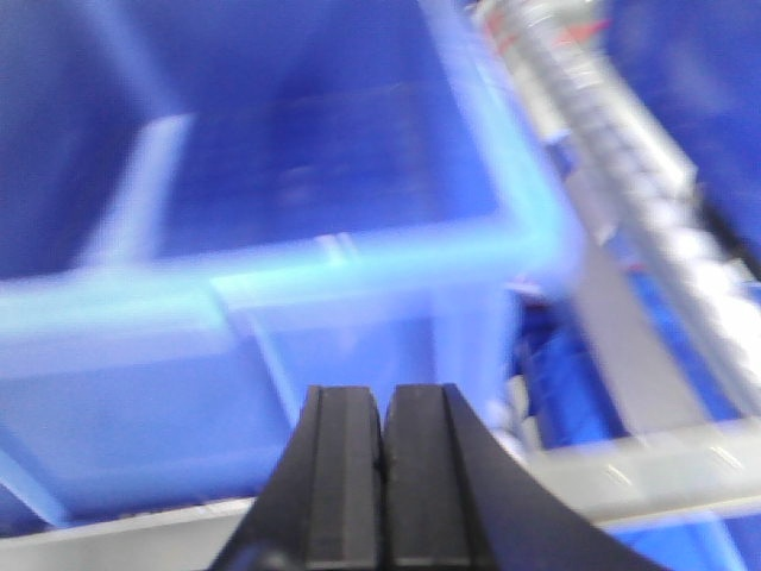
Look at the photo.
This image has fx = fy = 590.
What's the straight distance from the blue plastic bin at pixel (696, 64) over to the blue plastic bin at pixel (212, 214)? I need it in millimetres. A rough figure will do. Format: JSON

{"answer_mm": 410}

